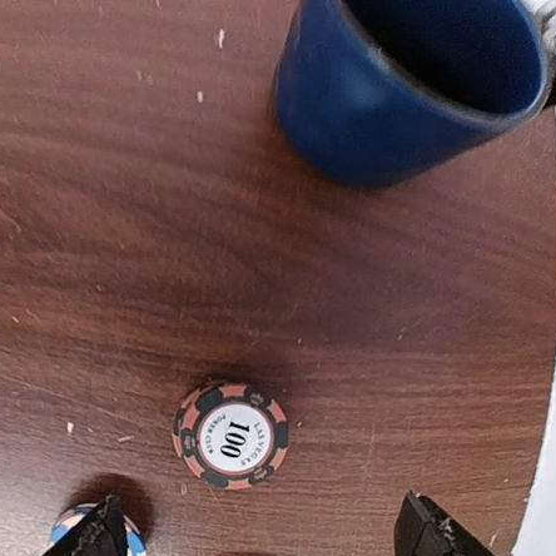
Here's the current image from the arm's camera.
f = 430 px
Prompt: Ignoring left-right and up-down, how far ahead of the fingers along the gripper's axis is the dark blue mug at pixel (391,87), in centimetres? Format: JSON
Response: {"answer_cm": 5.3}

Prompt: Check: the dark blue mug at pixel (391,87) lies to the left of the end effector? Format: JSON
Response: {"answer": false}

